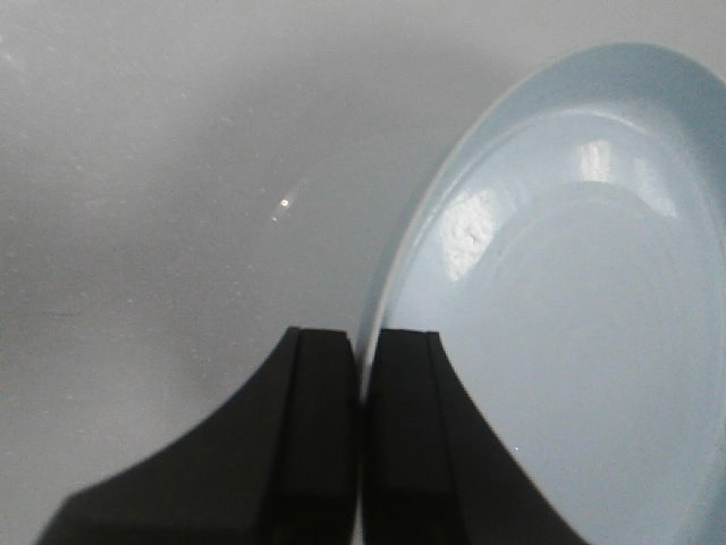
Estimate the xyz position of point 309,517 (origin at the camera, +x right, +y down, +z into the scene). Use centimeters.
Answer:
(-0.7, 3.5, 7.2)

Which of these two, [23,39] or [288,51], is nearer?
[23,39]

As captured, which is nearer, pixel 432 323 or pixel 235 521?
pixel 235 521

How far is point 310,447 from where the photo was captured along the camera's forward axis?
0.258 ft

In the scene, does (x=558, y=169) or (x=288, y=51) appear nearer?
(x=558, y=169)

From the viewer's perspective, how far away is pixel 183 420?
17.7 cm

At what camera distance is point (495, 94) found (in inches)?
8.34

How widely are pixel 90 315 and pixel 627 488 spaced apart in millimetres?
176

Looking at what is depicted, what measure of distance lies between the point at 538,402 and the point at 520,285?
0.04 meters

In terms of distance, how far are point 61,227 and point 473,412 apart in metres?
0.14

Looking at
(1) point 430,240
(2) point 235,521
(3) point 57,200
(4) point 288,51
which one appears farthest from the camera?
(4) point 288,51

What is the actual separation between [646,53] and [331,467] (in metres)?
0.13

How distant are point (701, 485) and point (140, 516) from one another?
0.20m

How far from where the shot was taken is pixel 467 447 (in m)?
0.08

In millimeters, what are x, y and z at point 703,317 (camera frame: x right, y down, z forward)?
(115, 24, 190)

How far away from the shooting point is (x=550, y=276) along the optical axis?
0.16 m

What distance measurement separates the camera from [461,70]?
0.21 m

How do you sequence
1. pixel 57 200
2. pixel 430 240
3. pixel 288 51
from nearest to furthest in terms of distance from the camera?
pixel 430 240 < pixel 57 200 < pixel 288 51

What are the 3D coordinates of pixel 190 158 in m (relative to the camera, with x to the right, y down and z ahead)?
(-0.055, -0.028, 0.176)

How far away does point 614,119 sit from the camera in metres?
0.16

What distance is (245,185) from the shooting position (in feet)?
0.60

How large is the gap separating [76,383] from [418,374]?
0.12 meters

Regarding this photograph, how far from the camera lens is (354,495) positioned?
0.242 ft
